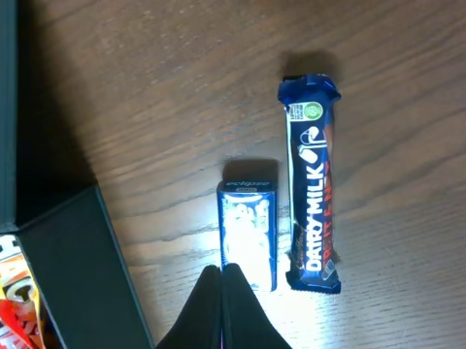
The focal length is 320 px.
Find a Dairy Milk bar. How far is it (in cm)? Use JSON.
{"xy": [310, 184], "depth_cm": 18.4}
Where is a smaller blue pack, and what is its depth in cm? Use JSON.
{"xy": [249, 228], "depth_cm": 20.7}
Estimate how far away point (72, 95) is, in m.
0.227
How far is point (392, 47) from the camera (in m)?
0.179
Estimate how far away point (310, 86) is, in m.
0.175
